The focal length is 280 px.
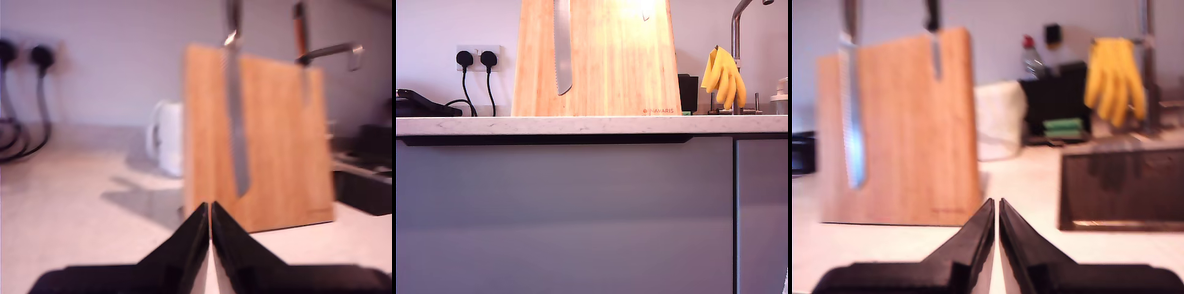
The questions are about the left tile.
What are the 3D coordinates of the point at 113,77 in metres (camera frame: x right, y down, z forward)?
(-0.242, -0.205, 0.748)

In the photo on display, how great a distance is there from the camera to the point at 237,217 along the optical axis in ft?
1.305

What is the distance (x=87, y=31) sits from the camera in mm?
699

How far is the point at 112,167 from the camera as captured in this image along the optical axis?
66.5 centimetres

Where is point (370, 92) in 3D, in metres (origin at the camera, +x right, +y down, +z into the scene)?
(0.718, -0.260, 1.192)

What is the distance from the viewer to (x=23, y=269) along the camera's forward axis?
0.268 metres

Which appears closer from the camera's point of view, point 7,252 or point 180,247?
point 180,247

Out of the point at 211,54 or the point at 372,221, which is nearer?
the point at 211,54

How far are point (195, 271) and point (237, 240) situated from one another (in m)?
0.017

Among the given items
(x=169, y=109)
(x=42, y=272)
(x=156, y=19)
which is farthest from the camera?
(x=156, y=19)

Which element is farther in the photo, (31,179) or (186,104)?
(31,179)

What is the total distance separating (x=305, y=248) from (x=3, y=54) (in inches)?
29.23

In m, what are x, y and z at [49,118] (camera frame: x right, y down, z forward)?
(-0.389, -0.087, 0.706)

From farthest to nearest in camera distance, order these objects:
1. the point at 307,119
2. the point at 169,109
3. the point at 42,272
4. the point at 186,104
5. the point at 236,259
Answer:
the point at 169,109
the point at 307,119
the point at 186,104
the point at 42,272
the point at 236,259

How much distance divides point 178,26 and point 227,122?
1.668 ft

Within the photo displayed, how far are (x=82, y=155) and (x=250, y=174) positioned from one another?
0.515 metres

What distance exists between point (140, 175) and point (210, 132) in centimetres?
28.8

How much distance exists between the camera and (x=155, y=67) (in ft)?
2.587

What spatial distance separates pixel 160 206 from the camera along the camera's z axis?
457mm

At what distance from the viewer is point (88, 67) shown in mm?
720

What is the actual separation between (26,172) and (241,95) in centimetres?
45.4

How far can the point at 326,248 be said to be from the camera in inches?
14.74

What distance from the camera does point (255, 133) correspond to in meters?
0.423
